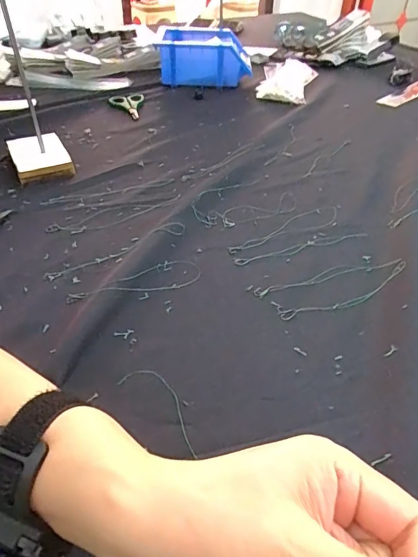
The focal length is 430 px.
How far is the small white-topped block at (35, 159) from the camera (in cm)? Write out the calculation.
Opposite edges: (12, 162), (68, 152)
Real size ≈ 7.6 cm
Size in pixels = √((68 − 12)² + (162 − 152)²) = 57 px
Depth = focal length × real size ÷ size in pixels = 430 × 7.6 ÷ 57 = 57.3 cm
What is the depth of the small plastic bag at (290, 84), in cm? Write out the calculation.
Opposite edges: (256, 97), (317, 73)
Real size ≈ 13.0 cm
Size in pixels = √((317 − 256)² + (97 − 73)²) = 66 px
Depth = focal length × real size ÷ size in pixels = 430 × 13.0 ÷ 66 = 84.7 cm
